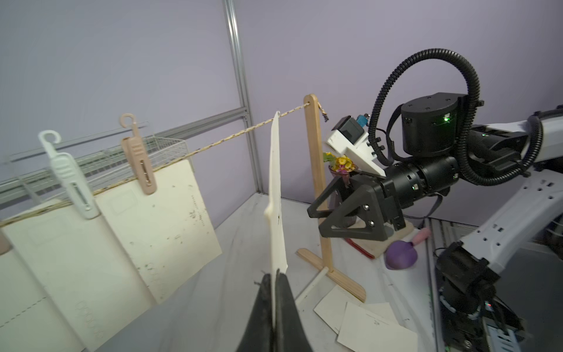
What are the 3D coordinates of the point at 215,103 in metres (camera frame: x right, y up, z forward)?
(-0.236, 0.246, 0.754)

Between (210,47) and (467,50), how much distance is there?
76.4cm

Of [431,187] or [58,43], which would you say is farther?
[58,43]

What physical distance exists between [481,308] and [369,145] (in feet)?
1.565

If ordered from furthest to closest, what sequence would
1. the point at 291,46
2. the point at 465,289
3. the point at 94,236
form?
the point at 291,46, the point at 465,289, the point at 94,236

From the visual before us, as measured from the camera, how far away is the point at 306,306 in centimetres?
49.8

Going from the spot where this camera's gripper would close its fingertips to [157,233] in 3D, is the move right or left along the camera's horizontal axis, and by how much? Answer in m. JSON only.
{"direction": "left", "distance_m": 0.134}

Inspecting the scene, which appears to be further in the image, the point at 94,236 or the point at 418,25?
the point at 418,25

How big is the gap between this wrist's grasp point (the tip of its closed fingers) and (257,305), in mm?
24

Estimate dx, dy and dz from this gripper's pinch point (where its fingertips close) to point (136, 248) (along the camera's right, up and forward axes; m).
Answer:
(-0.148, -0.023, 0.113)

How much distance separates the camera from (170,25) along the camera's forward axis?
0.574 m

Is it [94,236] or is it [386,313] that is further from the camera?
[386,313]

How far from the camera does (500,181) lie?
0.258m

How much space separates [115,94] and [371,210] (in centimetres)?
60.3

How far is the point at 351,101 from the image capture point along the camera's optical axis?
693 millimetres

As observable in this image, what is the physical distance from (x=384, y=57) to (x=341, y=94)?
155 mm

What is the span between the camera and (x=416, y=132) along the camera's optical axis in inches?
9.76

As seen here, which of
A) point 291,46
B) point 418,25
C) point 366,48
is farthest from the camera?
point 291,46

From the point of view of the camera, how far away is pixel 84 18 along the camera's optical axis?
41.8 cm

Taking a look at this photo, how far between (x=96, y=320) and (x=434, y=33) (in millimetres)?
837

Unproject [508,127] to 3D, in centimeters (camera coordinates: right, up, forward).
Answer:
(34.8, 6.4, 29.7)

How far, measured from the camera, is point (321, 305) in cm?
49.3

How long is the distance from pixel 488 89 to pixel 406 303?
55.9cm

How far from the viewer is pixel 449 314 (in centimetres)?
43.9

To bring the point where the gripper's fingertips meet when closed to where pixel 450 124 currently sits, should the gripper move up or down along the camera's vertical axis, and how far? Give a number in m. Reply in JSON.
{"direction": "up", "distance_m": 0.104}

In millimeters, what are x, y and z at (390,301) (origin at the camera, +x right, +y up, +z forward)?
(279, -296, 487)

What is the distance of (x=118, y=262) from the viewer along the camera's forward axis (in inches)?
7.82
